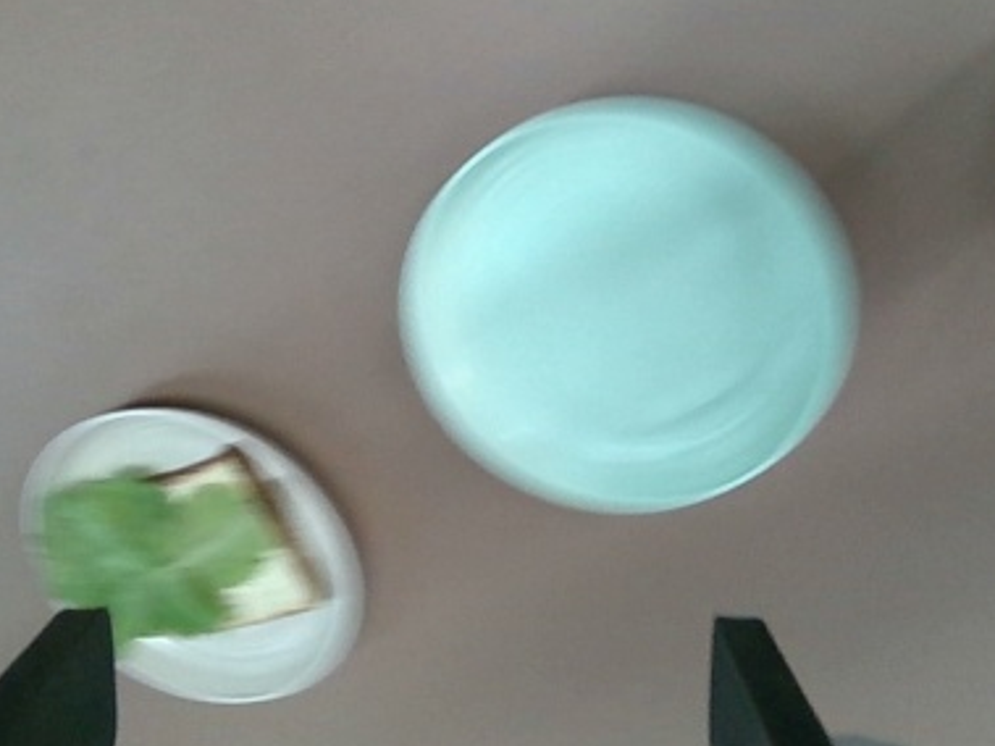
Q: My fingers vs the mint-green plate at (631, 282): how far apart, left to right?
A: 8.0 cm right.
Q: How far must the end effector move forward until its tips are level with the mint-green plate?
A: About 31.4 cm.
